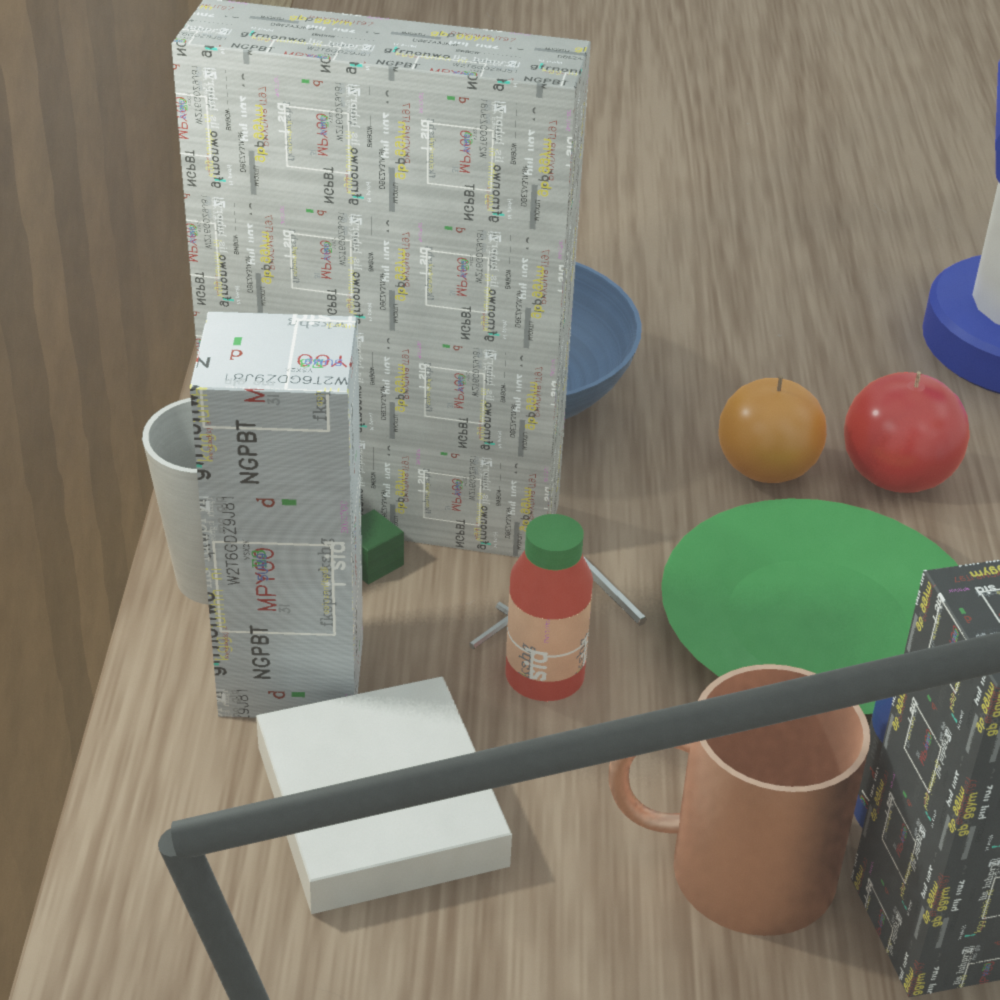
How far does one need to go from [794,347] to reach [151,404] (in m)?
0.877

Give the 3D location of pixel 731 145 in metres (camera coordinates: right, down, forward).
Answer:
(0.187, -0.286, 1.507)

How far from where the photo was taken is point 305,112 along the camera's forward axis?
0.943m

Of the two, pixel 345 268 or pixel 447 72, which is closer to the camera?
pixel 447 72

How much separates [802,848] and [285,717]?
10.80 inches

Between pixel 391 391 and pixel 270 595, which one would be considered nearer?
pixel 270 595

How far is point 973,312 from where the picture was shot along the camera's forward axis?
1.262 meters

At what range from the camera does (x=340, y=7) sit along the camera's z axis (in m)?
1.683

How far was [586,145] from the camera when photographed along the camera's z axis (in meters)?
1.498

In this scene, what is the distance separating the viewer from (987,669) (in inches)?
21.89

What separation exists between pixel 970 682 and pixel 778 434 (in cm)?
38.0

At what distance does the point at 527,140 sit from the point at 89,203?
79.6cm

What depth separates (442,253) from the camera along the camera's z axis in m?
0.980

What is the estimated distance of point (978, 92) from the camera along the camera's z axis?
5.234ft

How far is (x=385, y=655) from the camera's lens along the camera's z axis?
103.4cm

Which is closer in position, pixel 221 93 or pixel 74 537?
pixel 221 93

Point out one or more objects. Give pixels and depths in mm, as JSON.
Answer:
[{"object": "box", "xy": [391, 838], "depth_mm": 900}, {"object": "cube", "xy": [380, 546], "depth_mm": 1068}]

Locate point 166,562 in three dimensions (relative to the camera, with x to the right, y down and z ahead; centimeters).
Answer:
(-19.5, 3.6, 108.9)
